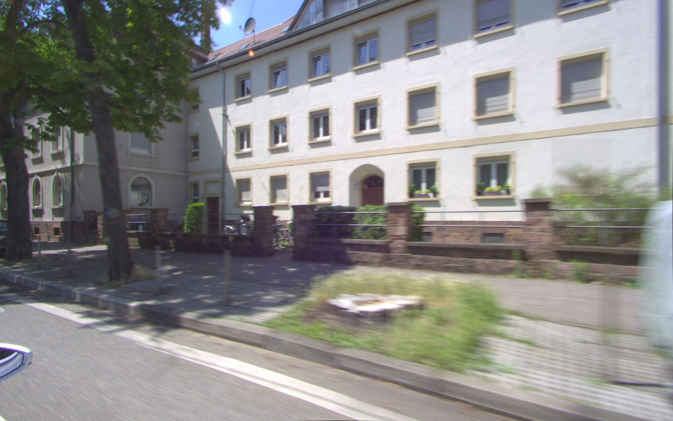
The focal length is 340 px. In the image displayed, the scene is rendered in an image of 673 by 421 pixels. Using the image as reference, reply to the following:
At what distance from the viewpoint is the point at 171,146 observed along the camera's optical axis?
2195 cm

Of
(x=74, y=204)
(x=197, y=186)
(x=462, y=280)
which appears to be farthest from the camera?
(x=197, y=186)

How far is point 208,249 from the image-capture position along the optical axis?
41.0 ft

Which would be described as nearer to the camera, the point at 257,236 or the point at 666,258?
the point at 666,258

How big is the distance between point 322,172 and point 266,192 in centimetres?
376

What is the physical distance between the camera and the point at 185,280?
24.6ft

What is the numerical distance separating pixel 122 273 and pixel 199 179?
15860mm

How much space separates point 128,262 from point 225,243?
4.45 metres

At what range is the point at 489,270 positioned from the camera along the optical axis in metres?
7.47

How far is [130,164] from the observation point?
64.7ft

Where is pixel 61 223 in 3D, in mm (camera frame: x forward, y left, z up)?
(19388, 15527, -341)

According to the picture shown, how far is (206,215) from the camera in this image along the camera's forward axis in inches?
503

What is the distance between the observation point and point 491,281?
6.90m

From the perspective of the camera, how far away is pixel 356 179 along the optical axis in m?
16.5

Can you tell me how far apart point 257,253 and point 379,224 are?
4.22 meters

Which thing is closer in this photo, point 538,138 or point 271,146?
point 538,138

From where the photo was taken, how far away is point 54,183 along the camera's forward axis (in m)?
19.9

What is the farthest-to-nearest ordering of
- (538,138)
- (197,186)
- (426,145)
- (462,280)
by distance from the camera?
(197,186)
(426,145)
(538,138)
(462,280)

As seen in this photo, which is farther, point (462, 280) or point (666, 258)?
point (462, 280)

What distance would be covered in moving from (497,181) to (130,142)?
19.4 m

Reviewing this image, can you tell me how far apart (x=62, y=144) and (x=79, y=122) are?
9.75m

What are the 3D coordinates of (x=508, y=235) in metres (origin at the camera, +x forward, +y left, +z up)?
(12.67, -6.31, -0.64)

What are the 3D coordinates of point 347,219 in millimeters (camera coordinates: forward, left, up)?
(10077, -310, -65)
